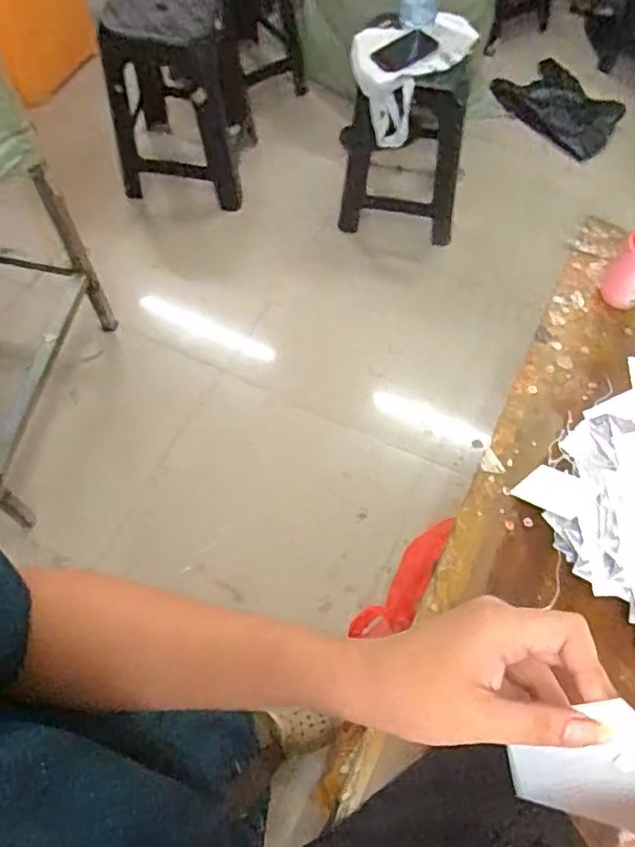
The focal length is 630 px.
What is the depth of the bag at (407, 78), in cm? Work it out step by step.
Edge pixels: (390, 20), (390, 148)
Real span ~ 31.6 cm
Apparent span = 148 - 20 = 128 px
Depth = focal length * real span / apparent span = 630 * 31.6 / 128 = 155.5 cm
